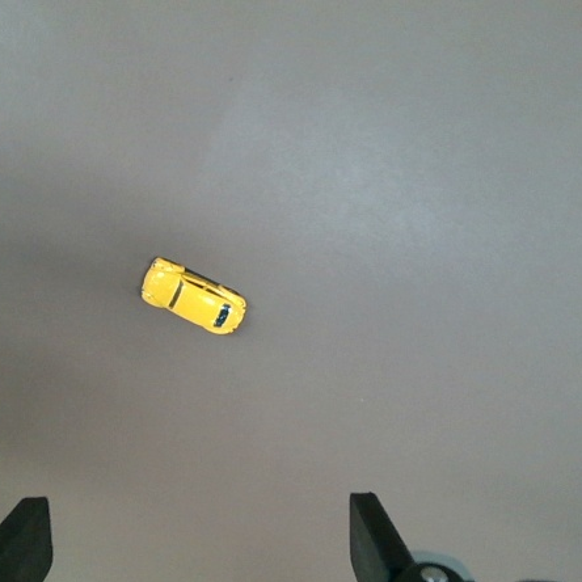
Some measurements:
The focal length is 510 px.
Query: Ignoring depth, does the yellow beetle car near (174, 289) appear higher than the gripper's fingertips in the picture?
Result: Yes.
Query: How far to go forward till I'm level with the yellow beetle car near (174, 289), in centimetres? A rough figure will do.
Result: 33 centimetres.
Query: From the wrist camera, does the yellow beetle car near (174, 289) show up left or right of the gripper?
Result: Left.
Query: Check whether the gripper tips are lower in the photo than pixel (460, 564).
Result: No.
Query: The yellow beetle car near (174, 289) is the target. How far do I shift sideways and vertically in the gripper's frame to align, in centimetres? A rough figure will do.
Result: Left by 4 centimetres, up by 5 centimetres.
